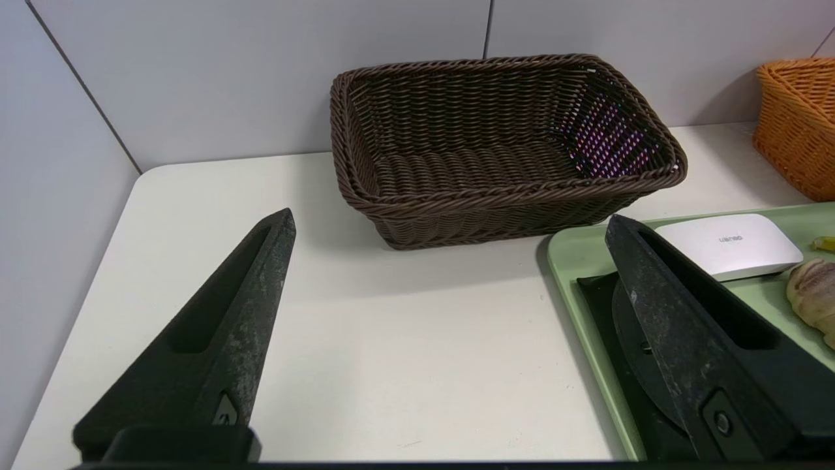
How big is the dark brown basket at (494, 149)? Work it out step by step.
True size ≈ 29.7 cm
Edge pixels: (334, 162), (668, 131)
Apparent size = sqrt((668 - 334)^2 + (162 - 131)^2) = 335 px
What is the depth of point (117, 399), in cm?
6.4
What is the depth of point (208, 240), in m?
0.421
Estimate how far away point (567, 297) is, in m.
0.367
